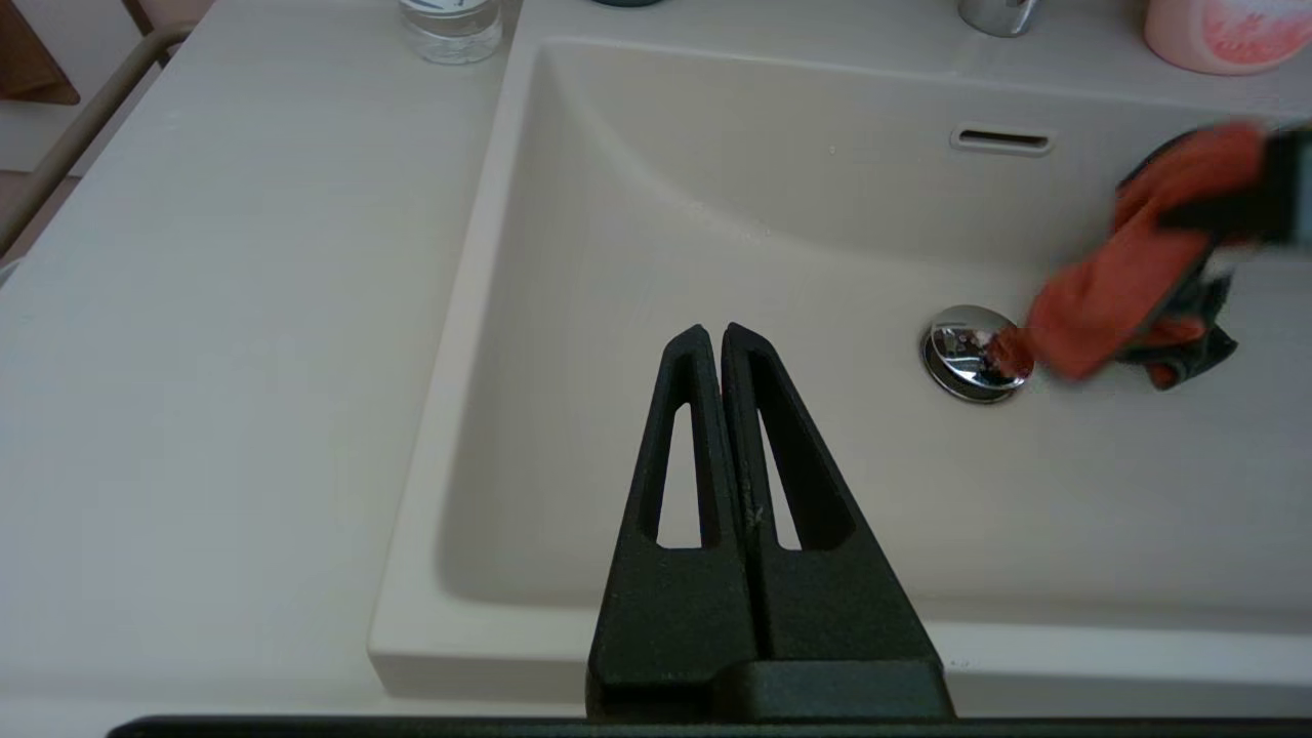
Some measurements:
> Which vertical edge of the picture, left or right, is nearest to the chrome drain plug? Format: JSON
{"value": "right"}
> To protect a centred gripper from the chrome drain plug, on which side should a bumper pad go, left or right? Format: JSON
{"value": "right"}
